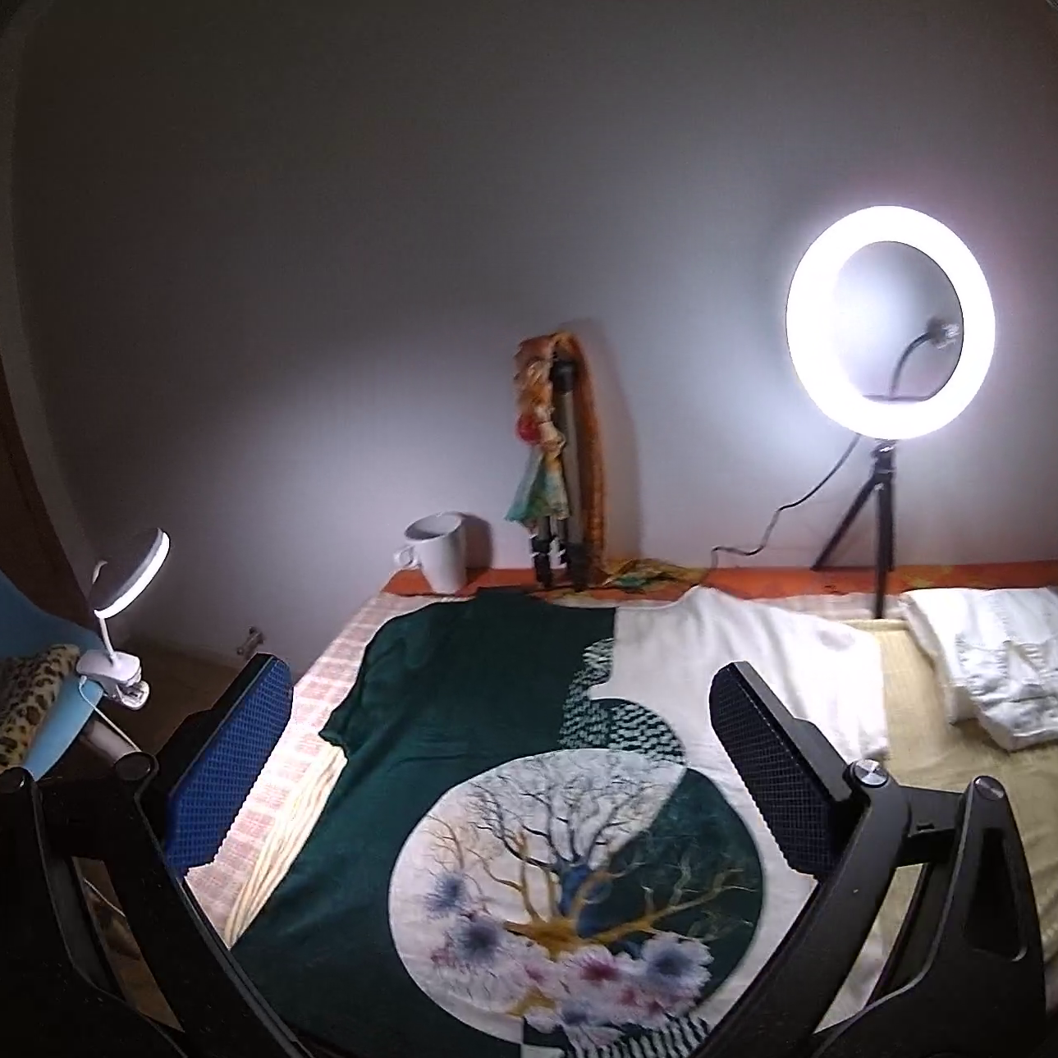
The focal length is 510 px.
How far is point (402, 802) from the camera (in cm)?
40.2
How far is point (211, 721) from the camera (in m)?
0.08
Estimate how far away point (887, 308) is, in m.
0.41
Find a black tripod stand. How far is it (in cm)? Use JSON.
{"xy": [879, 483], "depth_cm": 47.7}
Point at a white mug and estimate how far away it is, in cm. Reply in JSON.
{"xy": [437, 546], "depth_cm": 68.9}
